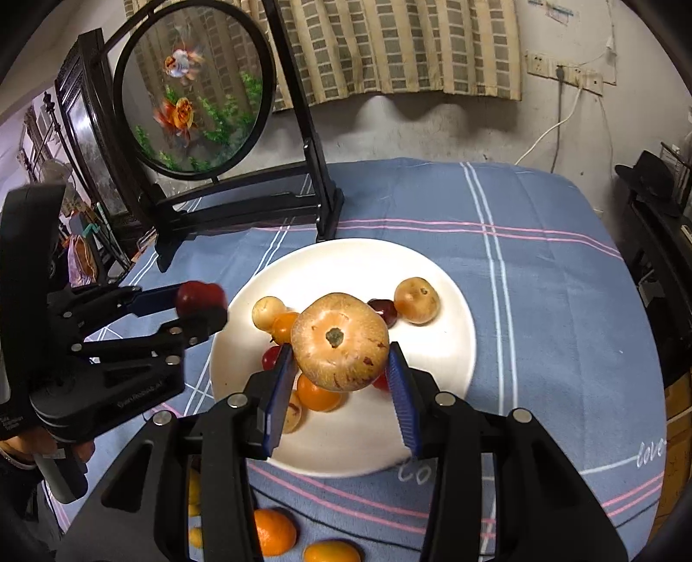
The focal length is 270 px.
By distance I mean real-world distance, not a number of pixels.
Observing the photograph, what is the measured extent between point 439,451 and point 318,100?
2.950ft

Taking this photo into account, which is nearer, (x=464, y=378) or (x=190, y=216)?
(x=464, y=378)

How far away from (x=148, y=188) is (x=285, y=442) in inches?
19.33

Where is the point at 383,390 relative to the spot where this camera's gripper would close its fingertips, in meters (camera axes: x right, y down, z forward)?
(0.033, 0.054, 0.078)

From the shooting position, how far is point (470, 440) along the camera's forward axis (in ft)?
0.180

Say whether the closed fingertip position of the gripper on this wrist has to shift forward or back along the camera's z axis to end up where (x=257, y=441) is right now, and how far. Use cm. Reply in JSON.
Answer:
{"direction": "back", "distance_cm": 6.7}

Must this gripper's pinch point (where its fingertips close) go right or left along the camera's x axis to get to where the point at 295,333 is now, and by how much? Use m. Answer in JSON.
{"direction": "left", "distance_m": 0.023}

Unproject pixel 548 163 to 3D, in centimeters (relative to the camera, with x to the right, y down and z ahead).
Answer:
(75.4, -43.6, 68.1)

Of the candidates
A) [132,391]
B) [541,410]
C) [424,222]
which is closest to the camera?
[132,391]

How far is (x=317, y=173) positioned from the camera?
33.2 centimetres

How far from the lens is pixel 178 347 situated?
119 mm

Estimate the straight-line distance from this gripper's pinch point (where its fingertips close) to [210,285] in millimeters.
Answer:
113

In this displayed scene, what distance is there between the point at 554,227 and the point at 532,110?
70.0cm

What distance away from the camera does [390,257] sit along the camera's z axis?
0.967 ft

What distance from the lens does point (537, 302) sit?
22.5cm

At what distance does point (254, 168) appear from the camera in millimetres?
1081

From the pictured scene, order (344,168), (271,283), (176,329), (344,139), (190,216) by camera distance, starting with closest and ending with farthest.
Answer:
1. (176,329)
2. (271,283)
3. (190,216)
4. (344,168)
5. (344,139)

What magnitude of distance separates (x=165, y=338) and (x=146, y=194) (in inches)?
17.24

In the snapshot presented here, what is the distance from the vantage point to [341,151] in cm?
97.0

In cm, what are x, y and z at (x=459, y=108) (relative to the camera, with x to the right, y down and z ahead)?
(39.9, -59.4, 70.1)

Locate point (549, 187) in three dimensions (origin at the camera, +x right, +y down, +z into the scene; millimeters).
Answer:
(363, -167, 341)

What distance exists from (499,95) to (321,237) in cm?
71.3

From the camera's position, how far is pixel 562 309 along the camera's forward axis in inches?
8.25

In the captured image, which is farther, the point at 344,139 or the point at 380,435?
the point at 344,139

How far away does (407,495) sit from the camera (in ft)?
0.505

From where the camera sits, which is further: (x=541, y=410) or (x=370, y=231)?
(x=370, y=231)

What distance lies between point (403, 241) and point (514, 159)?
2.705 ft
